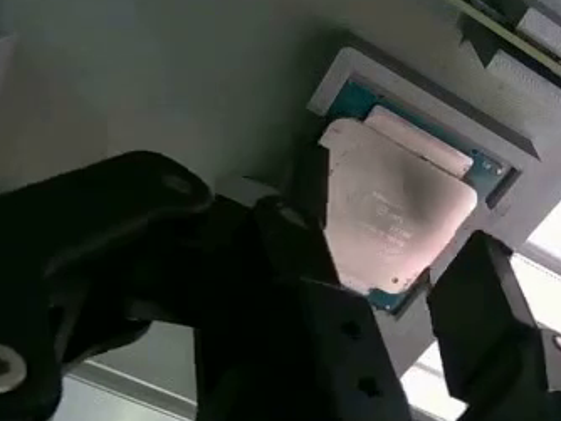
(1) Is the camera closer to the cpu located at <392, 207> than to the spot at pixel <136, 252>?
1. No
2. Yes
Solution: 1
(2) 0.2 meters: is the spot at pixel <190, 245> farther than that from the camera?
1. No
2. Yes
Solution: 1
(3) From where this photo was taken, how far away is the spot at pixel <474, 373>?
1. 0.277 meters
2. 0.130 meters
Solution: 2
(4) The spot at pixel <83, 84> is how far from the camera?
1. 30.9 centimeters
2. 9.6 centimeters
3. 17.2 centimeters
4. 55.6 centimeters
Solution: 3
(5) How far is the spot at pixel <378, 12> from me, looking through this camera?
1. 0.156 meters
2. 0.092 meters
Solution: 1
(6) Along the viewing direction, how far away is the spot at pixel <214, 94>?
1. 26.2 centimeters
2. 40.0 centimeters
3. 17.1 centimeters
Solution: 3
